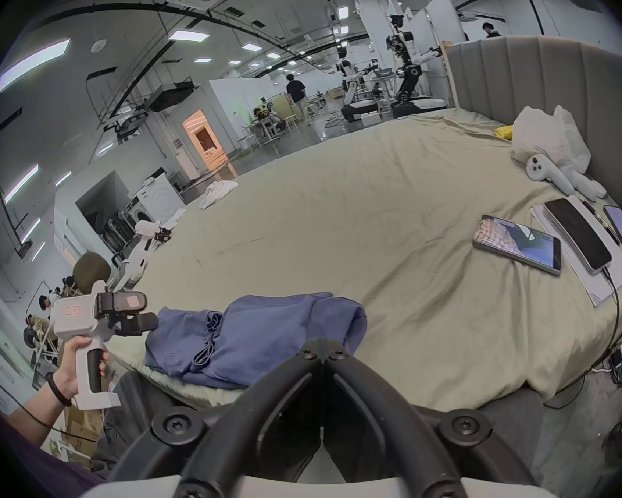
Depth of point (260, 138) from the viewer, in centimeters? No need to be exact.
Roughly 578 centimeters.
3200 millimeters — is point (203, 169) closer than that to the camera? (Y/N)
N.
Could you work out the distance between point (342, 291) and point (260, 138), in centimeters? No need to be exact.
They're about 669 centimeters apart.
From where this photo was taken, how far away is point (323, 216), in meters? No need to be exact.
0.46 meters or so.
